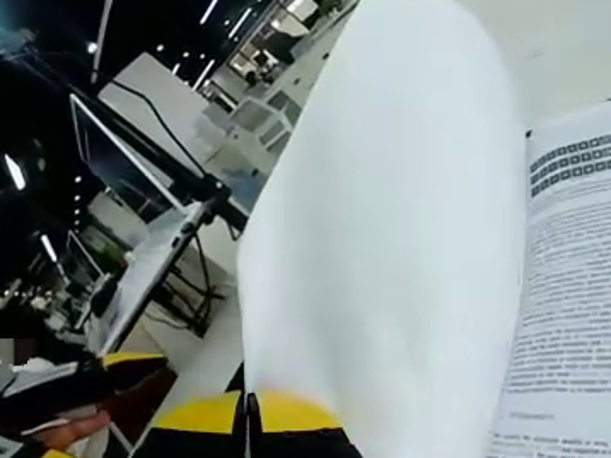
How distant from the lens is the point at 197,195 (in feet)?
2.047

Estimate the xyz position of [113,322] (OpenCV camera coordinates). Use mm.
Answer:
(-278, 138, 464)

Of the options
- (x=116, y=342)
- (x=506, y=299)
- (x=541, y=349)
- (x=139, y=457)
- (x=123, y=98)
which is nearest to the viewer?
(x=139, y=457)

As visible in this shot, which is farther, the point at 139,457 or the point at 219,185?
the point at 219,185

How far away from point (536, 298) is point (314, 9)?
5861mm

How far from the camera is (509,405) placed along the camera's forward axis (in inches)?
5.41

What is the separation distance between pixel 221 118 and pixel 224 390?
3699 millimetres

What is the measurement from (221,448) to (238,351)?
346 mm

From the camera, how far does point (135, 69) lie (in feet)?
13.953

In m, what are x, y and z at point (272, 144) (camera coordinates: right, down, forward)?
(-0.305, -0.814, 3.409)

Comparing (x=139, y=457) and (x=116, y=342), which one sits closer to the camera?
(x=139, y=457)

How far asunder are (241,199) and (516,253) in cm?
382.5

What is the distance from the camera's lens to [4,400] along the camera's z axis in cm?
16.6

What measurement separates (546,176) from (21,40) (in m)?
0.827

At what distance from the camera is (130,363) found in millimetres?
220

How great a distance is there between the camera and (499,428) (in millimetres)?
133

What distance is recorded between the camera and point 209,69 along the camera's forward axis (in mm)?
5106

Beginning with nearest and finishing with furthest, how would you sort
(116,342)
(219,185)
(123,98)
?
(116,342), (219,185), (123,98)

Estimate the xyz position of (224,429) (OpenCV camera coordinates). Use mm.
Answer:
(-19, 52, 81)

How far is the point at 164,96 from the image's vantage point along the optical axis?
4281 millimetres

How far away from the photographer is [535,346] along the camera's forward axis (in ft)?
0.486

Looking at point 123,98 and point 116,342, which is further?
point 123,98

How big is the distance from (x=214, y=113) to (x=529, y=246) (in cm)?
390.4
